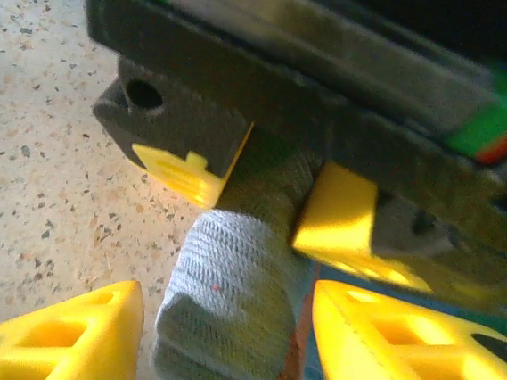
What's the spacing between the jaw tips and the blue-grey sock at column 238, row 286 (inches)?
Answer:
0.2
